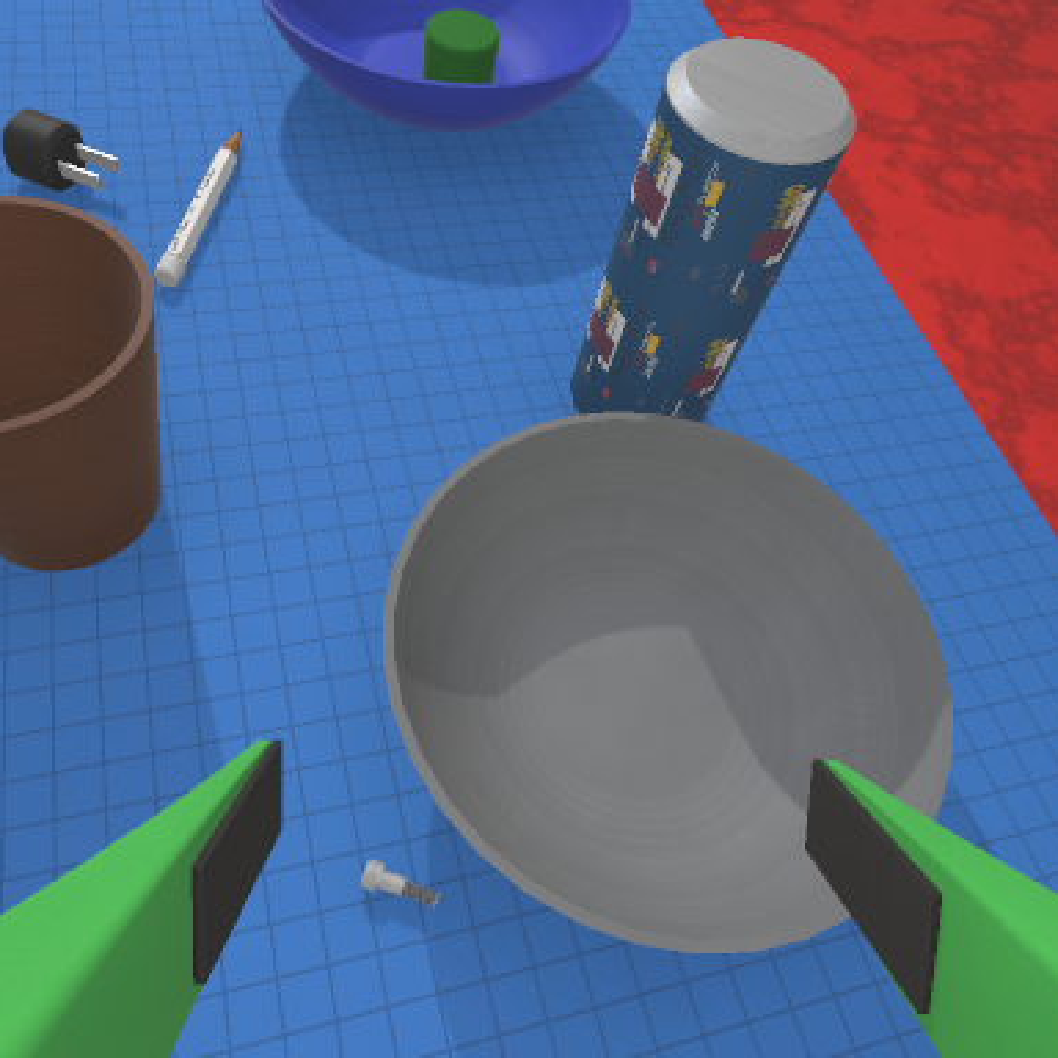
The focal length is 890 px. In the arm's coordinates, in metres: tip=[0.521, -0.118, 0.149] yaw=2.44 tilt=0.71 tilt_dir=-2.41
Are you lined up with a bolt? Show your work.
Bolt: pixel (395, 883)
Where the gripper would land if lowered vertically: (462, 916)
Error right in the image ≈ -0.019 m
Error up in the image ≈ 0.007 m
Image right, in the arm's axes = (cos(yaw), sin(yaw)) = (cos(2.44), sin(2.44)) = (-0.764, 0.645)
Image up, in the arm's axes = (-sin(yaw), cos(yaw)) = (-0.645, -0.764)
Move = error right × image right + error up × image up = -0.019 × (-0.764, 0.645) + 0.007 × (-0.645, -0.764) = (0.010, -0.018) m
Target = tip + move = (0.521, -0.118) + (0.010, -0.018) = (0.531, -0.136) m
Distance to move = √(0.010² + (-0.018)²) = 0.021 m
Lined up (within 0.02 m)? 0.021 ≥ 0.02, so no
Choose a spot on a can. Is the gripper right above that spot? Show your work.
Can: pixel (709, 224)
Where the gripper would land if lowered vertically: (462, 916)
Error right in the image ≈ 0.051 m
Error up in the image ≈ 0.165 m
Image right, in the arm's axes = (cos(yaw), sin(yaw)) = (cos(2.44), sin(2.44)) = (-0.764, 0.645)
Image up, in the arm's axes = (-sin(yaw), cos(yaw)) = (-0.645, -0.764)
Move = error right × image right + error up × image up = 0.051 × (-0.764, 0.645) + 0.165 × (-0.645, -0.764) = (-0.145, -0.093) m
Target = tip + move = (0.521, -0.118) + (-0.145, -0.093) = (0.376, -0.211) m
Distance to move = √((-0.145)² + (-0.093)²) = 0.172 m
Lined up (within 0.02 m)? 0.172 ≥ 0.02, so no
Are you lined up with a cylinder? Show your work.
Cylinder: pixel (461, 48)
Where the gripper would land if lowered vertically: (462, 916)
Error right in the image ≈ -0.018 m
Error up in the image ≈ 0.359 m
Image right, in the arm's axes = (cos(yaw), sin(yaw)) = (cos(2.44), sin(2.44)) = (-0.764, 0.645)
Image up, in the arm's axes = (-sin(yaw), cos(yaw)) = (-0.645, -0.764)
Move = error right × image right + error up × image up = -0.018 × (-0.764, 0.645) + 0.359 × (-0.645, -0.764) = (-0.218, -0.286) m
Target = tip + move = (0.521, -0.118) + (-0.218, -0.286) = (0.303, -0.404) m
Distance to move = √((-0.218)² + (-0.286)²) = 0.360 m
Lined up (within 0.02 m)? 0.360 ≥ 0.02, so no
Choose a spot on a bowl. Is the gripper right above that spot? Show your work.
Bowl: pixel (657, 673)
Where the gripper would land if lowered vertically: (462, 916)
Error right in the image ≈ 0.060 m
Error up in the image ≈ 0.075 m
Image right, in the arm's axes = (cos(yaw), sin(yaw)) = (cos(2.44), sin(2.44)) = (-0.764, 0.645)
Image up, in the arm's axes = (-sin(yaw), cos(yaw)) = (-0.645, -0.764)
Move = error right × image right + error up × image up = 0.060 × (-0.764, 0.645) + 0.075 × (-0.645, -0.764) = (-0.094, -0.019) m
Target = tip + move = (0.521, -0.118) + (-0.094, -0.019) = (0.427, -0.137) m
Distance to move = √((-0.094)² + (-0.019)²) = 0.096 m
Lined up (within 0.02 m)? 0.096 ≥ 0.02, so no
